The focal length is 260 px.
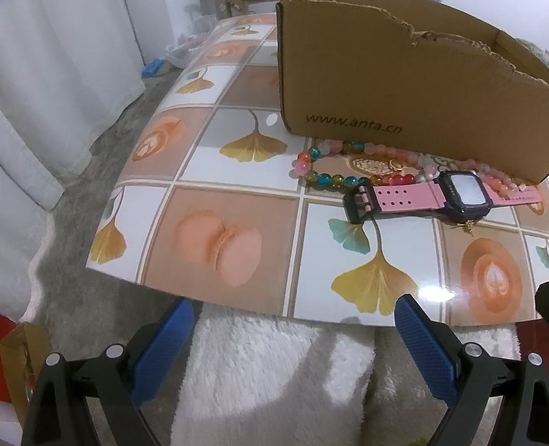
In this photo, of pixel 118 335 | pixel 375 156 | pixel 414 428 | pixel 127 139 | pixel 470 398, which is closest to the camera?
pixel 470 398

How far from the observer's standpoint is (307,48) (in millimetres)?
133

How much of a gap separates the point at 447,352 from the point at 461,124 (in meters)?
0.183

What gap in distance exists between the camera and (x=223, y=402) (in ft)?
0.429

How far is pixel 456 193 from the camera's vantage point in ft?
0.491

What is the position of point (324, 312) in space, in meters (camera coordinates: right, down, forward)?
(0.027, 0.050, 0.134)

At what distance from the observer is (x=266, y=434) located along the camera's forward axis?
118 mm

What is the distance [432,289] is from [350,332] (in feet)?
0.190

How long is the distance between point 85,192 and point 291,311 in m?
1.002

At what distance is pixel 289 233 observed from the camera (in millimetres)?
158

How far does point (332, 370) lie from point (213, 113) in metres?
0.234

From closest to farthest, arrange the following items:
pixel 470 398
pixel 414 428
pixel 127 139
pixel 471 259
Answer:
1. pixel 470 398
2. pixel 414 428
3. pixel 471 259
4. pixel 127 139

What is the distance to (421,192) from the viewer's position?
0.160 m

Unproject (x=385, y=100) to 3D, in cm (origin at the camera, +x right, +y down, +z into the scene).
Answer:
(7.8, -9.0, 15.6)

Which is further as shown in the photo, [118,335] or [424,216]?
[118,335]

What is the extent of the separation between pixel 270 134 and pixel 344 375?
7.39 inches

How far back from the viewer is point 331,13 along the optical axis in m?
0.107

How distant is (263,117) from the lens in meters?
0.215

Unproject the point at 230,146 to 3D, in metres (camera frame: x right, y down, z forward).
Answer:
(-0.037, -0.062, 0.199)

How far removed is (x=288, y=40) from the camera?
0.129 meters

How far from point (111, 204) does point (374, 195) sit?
0.682 ft

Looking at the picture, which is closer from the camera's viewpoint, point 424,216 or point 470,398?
point 470,398

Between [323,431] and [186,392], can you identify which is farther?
[186,392]
